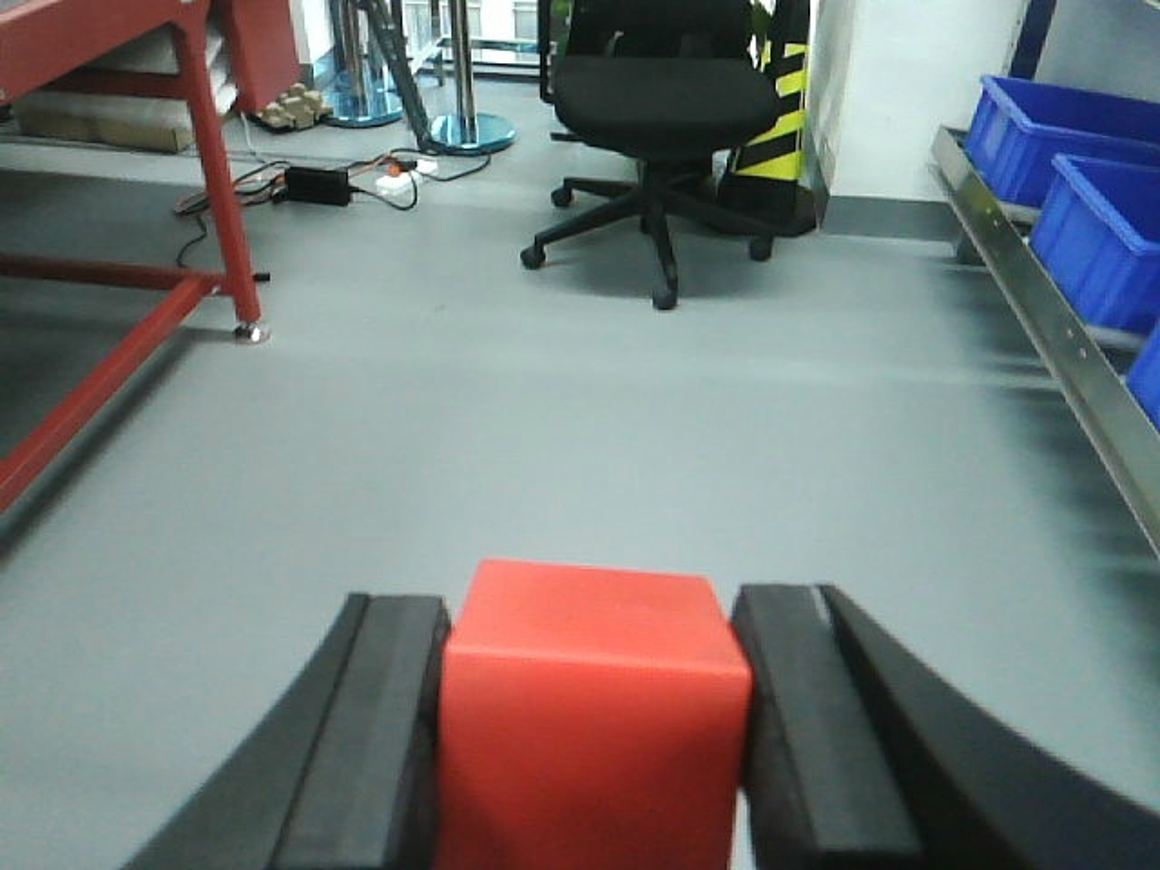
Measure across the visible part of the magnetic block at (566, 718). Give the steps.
Actual size ≈ 3.2 cm
Edge pixels: (441, 713), (744, 727)
Size in the image = √((744 − 441)² + (727 − 713)²) = 303 px
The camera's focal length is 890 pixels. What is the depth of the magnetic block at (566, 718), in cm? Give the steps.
Distance = focal length × actual size ÷ size in the image = 890 × 3.2 ÷ 303 = 9.4 cm
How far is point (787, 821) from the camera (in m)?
0.082
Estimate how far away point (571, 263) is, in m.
2.297
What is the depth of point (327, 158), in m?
2.834
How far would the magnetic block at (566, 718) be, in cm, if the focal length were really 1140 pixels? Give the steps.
Distance = focal length × actual size ÷ size in the image = 1140 × 3.2 ÷ 303 = 12.0 cm
